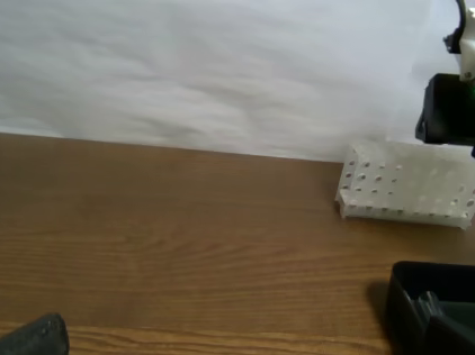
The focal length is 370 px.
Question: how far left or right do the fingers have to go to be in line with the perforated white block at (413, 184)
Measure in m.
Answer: Looks like 0.209 meters to the right.

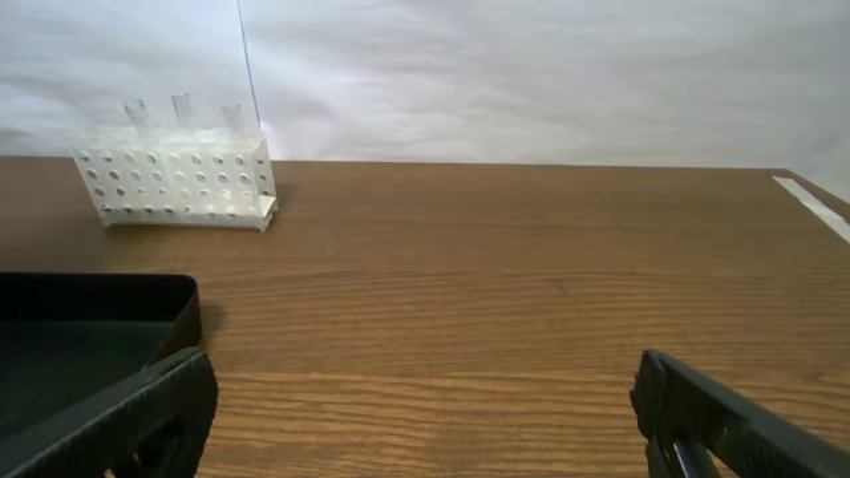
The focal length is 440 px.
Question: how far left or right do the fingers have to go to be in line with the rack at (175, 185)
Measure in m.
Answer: Looks like 0.275 meters to the left.

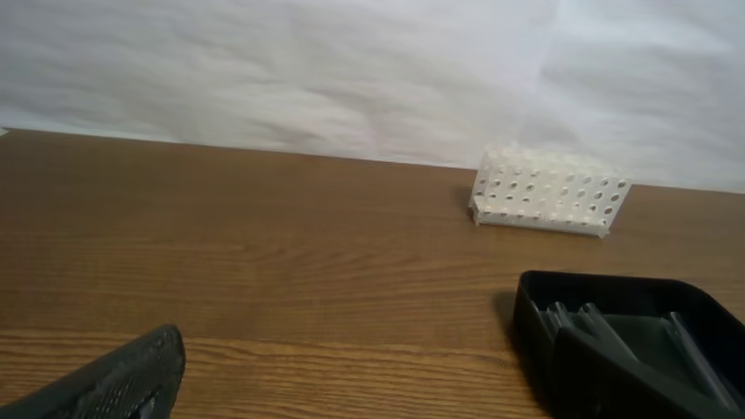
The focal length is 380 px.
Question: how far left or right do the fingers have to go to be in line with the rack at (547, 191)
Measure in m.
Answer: Looks like 0.216 meters to the right.

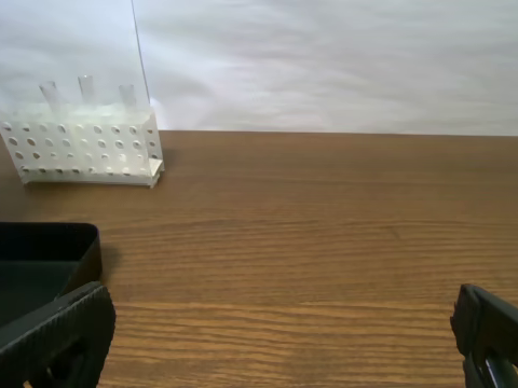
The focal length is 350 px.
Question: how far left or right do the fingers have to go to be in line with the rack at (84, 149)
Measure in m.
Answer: Looks like 0.271 meters to the left.

